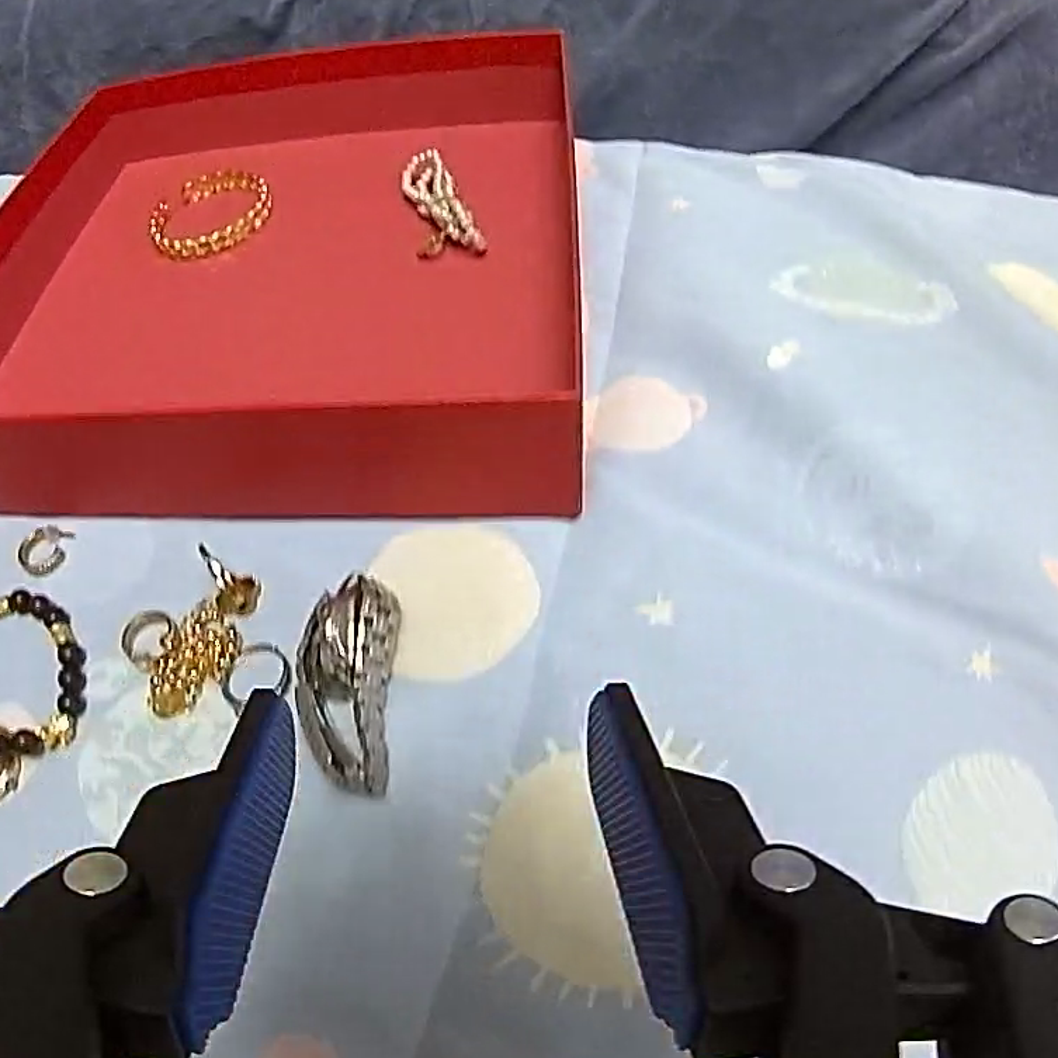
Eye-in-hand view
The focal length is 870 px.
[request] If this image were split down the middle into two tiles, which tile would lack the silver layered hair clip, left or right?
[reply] Right
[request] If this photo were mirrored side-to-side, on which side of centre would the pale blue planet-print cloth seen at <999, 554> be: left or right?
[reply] Left
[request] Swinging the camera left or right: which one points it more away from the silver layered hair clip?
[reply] Right
